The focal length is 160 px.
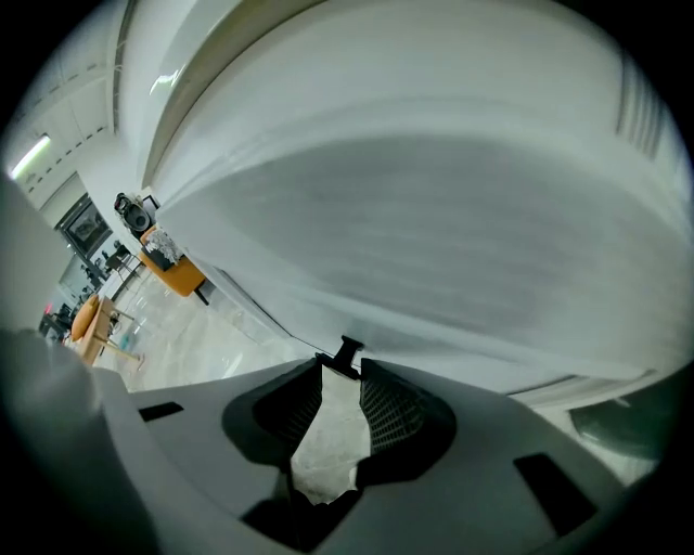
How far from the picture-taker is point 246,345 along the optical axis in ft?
2.304

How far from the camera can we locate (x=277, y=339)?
699mm

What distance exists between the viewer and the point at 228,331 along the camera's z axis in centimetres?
76.9

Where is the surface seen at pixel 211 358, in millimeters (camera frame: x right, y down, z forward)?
(-703, 420, 671)

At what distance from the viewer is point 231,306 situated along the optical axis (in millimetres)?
882

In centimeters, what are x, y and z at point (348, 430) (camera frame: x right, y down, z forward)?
(1.2, 50.9, 42.9)

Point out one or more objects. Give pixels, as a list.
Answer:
- drawer handle (348, 350)

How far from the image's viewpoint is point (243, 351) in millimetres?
681

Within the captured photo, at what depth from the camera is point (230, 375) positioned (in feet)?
1.994

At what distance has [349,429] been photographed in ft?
1.413

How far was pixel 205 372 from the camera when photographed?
24.47 inches
